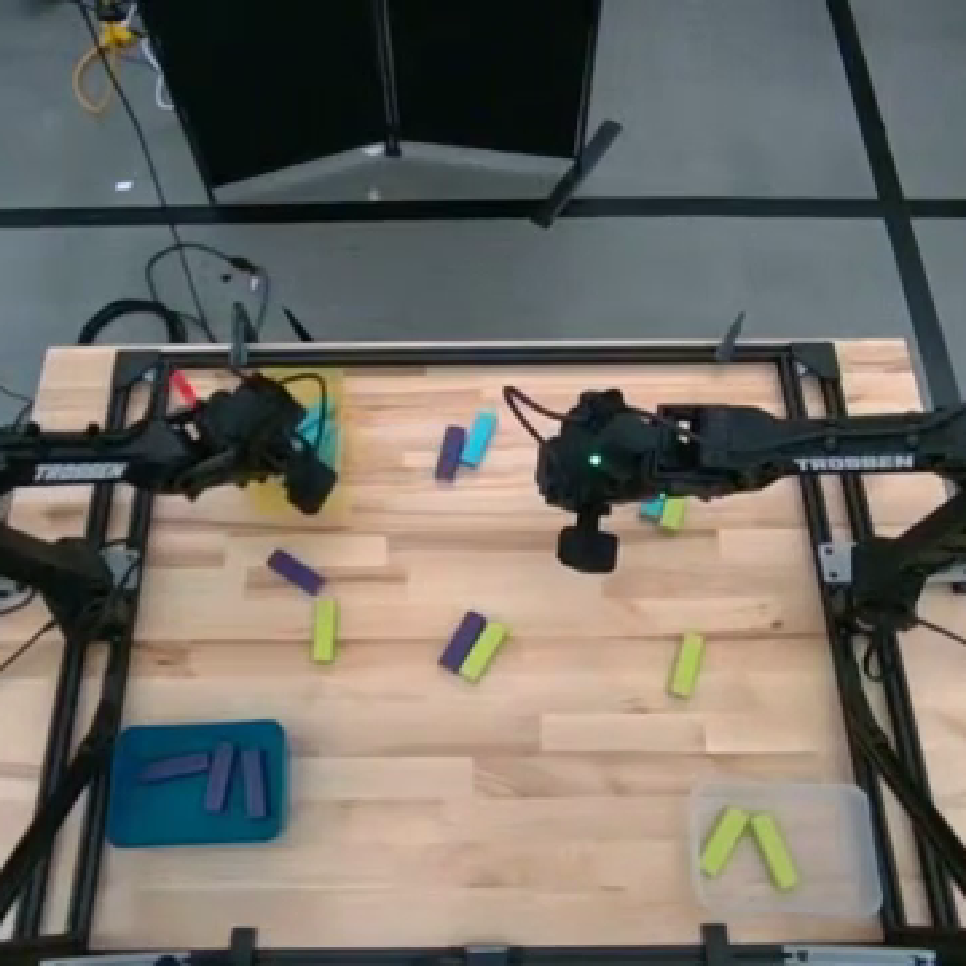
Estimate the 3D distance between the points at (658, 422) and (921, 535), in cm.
29.5
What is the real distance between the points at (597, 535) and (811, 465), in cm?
23.3
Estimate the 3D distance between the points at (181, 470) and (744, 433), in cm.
53.7
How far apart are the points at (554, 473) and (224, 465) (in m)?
0.339
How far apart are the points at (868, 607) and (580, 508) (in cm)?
33.3
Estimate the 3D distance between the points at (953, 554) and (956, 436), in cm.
20.1
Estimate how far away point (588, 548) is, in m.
0.871
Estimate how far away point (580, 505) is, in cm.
88.7
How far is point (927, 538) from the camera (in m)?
0.822
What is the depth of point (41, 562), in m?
0.842
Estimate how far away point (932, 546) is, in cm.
81.0
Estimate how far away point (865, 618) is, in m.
0.945
